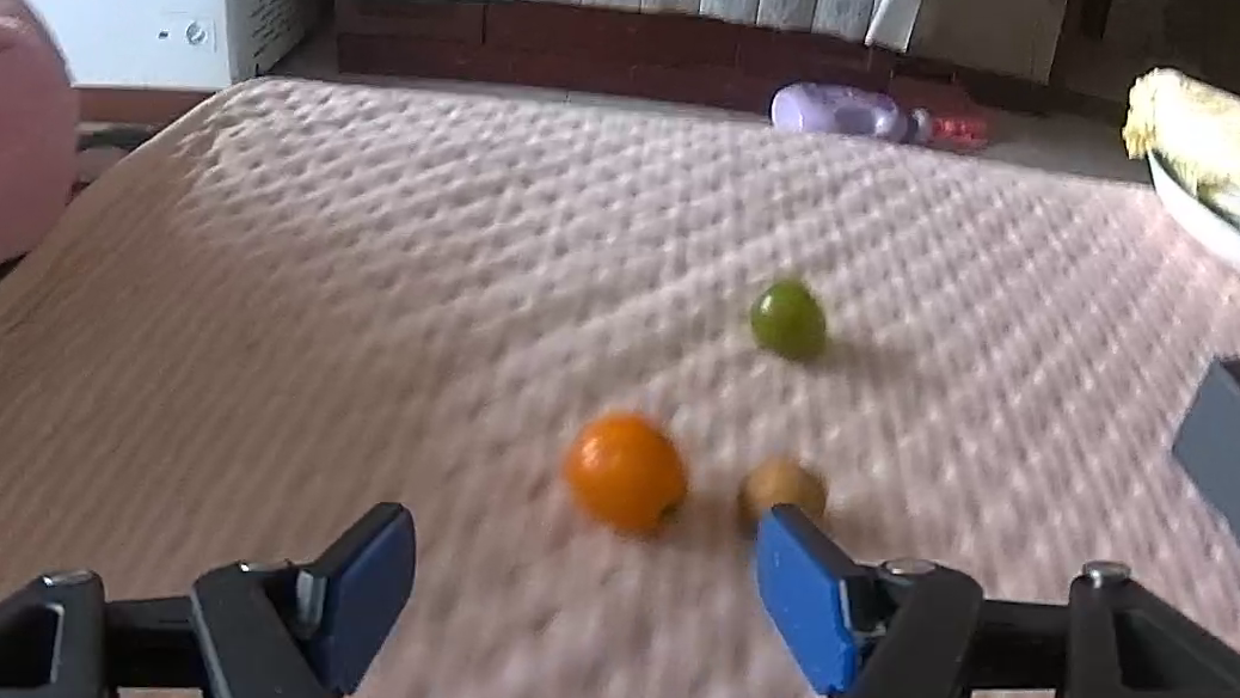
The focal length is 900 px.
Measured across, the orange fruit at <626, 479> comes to 0.033m.
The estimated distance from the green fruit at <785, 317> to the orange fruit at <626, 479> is 0.106m.
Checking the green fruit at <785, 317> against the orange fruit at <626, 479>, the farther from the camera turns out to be the green fruit.
